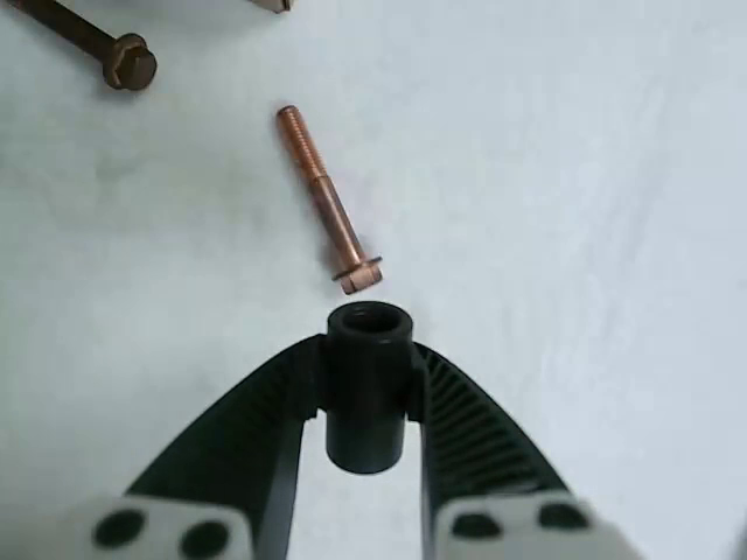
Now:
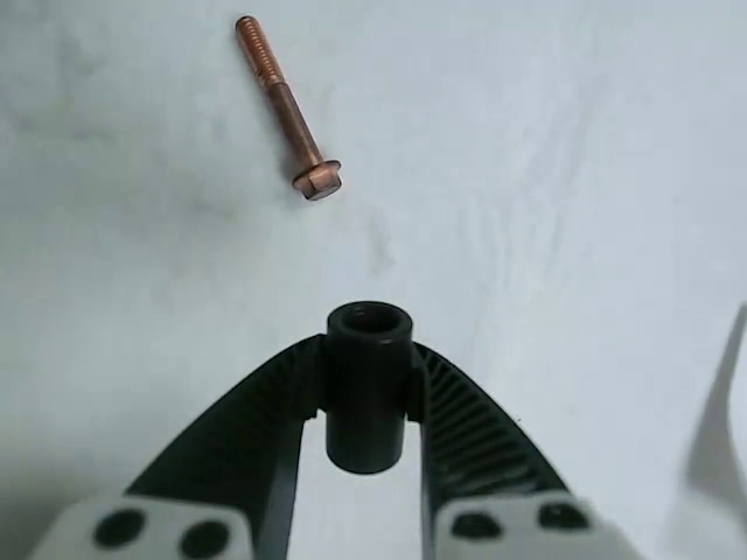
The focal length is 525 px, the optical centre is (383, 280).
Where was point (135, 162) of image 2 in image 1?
[178, 256]
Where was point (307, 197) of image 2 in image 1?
[347, 293]
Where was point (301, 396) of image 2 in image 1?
on the gripper
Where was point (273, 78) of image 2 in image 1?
[315, 172]
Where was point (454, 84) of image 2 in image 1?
[503, 166]
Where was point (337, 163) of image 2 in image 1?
[379, 259]
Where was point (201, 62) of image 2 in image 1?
[241, 152]
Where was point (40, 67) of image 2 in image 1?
[81, 160]
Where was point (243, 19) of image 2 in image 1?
[285, 109]
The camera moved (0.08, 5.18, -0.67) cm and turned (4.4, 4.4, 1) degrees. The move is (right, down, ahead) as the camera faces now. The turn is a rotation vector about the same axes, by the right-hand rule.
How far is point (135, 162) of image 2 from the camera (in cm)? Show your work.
Match in image 1: (178, 256)
Lens distortion: small
Without the rotation = (178, 256) rotated by (-4.4, -4.4, -1) degrees = (130, 300)
Shift in y = 300 - 162 = 138 px
Pixels from centre = 300 - 280 = 20 px
Depth = (focal length × move down - pixels from centre × move ahead) / shift = (525 × 5.18 - 20 × (-0.67)) / 138 = (2719.5 - (-13.4)) / 138 = 2732.9 / 138 = 19.8 cm
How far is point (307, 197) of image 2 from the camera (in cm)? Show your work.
Match in image 1: (347, 293)
Lens distortion: small
Without the rotation = (347, 293) rotated by (-4.4, -4.4, -1) degrees = (306, 335)
Shift in y = 335 - 197 = 138 px
Pixels from centre = 335 - 280 = 55 px
Depth = (focal length × move down - pixels from centre × move ahead) / shift = (525 × 5.18 - 55 × (-0.67)) / 138 = (2719.5 - (-36.85)) / 138 = 2756.35 / 138 = 20.0 cm
